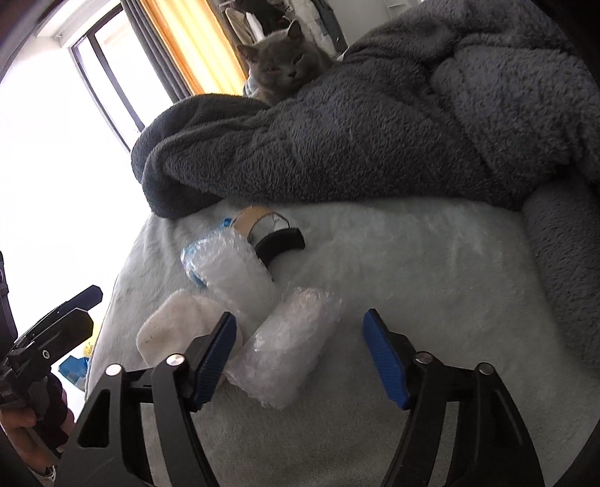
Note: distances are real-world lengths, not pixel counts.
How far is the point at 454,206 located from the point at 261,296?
6.60 inches

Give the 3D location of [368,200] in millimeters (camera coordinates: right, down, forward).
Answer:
(64, -49, 204)

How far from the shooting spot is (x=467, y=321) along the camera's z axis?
0.321ft

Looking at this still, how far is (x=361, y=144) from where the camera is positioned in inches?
6.69

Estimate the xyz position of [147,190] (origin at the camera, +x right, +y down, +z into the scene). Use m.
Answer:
(-0.232, -0.097, 0.289)

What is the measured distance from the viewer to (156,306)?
7.82 inches

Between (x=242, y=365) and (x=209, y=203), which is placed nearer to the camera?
(x=242, y=365)

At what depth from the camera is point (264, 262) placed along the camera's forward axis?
0.181m

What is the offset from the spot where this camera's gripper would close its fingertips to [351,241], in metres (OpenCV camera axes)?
(0.039, -0.046, 0.045)

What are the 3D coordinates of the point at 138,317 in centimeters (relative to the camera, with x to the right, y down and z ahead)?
(-17.1, 6.8, 19.4)

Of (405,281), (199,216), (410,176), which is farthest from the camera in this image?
(199,216)

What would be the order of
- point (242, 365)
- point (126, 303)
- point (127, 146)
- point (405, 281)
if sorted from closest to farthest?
point (242, 365), point (405, 281), point (126, 303), point (127, 146)

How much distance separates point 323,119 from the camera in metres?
0.198

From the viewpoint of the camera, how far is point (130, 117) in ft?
4.912

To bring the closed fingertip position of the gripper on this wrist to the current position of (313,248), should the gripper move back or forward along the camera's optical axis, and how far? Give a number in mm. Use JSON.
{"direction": "forward", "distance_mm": 54}

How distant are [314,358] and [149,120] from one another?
8.199 feet

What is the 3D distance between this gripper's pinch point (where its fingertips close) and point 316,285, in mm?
31

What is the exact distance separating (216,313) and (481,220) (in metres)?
0.203

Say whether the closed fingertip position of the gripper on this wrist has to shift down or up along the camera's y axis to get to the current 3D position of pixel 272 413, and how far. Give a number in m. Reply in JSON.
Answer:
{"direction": "down", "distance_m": 0.050}

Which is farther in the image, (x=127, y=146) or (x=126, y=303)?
(x=127, y=146)

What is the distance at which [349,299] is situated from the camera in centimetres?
13.8

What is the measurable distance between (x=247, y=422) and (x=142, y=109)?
99.55 inches

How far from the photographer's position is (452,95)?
0.422 ft

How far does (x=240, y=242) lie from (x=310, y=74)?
31.0 cm

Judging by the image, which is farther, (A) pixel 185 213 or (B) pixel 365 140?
(A) pixel 185 213

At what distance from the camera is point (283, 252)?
0.192m

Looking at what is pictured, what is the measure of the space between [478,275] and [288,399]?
132 mm
